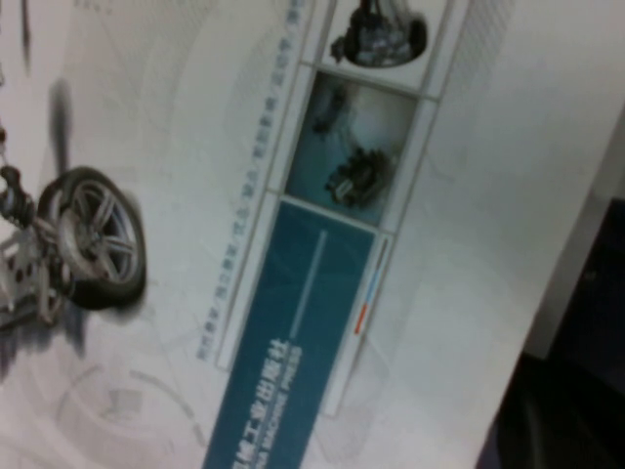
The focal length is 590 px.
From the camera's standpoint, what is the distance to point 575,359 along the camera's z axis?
12.4 cm

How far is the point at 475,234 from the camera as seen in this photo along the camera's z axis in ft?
0.465

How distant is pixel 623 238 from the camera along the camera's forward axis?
0.119 metres

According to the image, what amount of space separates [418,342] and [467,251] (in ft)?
0.086

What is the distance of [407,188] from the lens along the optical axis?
152mm

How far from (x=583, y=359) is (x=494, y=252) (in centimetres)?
3.0

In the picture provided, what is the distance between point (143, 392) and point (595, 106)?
0.400ft

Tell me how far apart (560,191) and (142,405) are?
0.108 metres

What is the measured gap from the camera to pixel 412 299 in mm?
151

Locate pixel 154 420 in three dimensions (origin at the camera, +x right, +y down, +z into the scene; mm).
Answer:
(-36, 40, 138)

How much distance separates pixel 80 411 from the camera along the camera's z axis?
5.72 inches

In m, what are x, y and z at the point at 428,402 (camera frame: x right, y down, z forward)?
(0.030, 0.039, 0.150)

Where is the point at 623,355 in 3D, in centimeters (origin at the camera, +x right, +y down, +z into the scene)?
(6.4, 2.2, 12.2)

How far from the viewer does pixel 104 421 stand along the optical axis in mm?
143

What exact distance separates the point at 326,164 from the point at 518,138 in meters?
0.050

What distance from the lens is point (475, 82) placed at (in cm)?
14.3

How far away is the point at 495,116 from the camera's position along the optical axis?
13.7 centimetres

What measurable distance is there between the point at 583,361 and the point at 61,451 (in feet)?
0.409
